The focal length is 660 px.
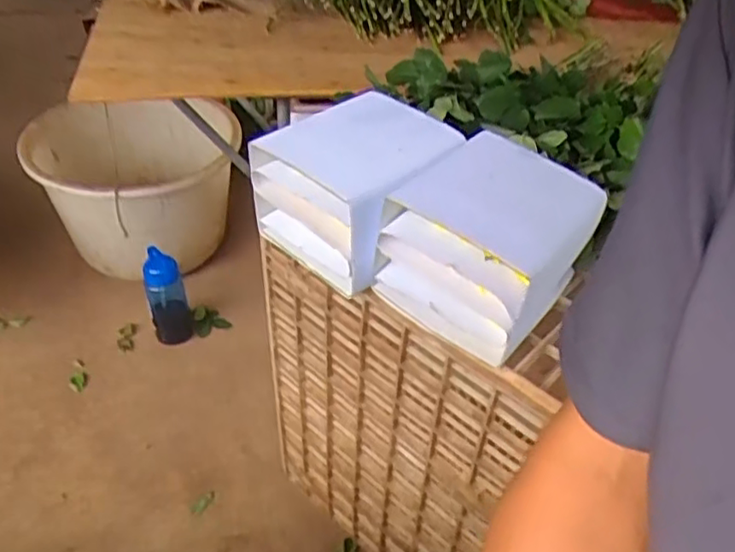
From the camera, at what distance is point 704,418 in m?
0.266

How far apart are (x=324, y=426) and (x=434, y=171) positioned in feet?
1.950

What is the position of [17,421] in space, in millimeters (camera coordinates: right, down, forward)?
(-824, 343, 1549)

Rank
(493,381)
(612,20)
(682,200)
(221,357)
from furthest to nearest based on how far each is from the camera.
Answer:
(221,357), (612,20), (493,381), (682,200)

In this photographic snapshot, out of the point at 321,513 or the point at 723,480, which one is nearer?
the point at 723,480

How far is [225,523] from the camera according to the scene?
1354 mm

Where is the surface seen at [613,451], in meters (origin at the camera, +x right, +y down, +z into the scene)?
(0.126, 0.090, 0.336)

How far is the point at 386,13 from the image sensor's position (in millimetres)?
1261

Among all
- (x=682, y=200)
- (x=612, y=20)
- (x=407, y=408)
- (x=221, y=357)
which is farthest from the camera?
(x=221, y=357)

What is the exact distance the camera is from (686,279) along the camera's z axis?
25.7cm

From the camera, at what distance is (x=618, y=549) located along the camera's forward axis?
1.098 ft

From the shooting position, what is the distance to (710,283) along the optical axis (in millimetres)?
243

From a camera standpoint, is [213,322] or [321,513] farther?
[213,322]

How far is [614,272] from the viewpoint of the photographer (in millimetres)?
312

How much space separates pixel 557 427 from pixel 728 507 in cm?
10.4

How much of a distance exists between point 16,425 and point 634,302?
159.4 cm

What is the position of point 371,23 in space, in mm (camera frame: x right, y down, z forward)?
(9, -508, 1324)

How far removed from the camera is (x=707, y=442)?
0.879 ft

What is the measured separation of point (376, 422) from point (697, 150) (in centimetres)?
81.9

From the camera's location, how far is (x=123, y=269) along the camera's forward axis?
6.162ft

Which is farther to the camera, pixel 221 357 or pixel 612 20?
pixel 221 357

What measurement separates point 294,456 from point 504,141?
2.677 ft

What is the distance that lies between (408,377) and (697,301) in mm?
659
